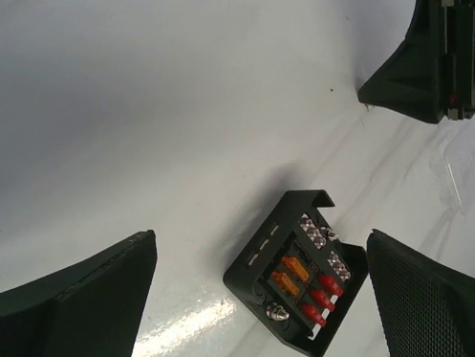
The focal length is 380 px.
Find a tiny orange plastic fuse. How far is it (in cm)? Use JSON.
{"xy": [291, 261], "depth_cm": 23.8}
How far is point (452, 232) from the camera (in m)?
0.44
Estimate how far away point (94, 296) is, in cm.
9.7
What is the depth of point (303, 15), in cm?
28.6
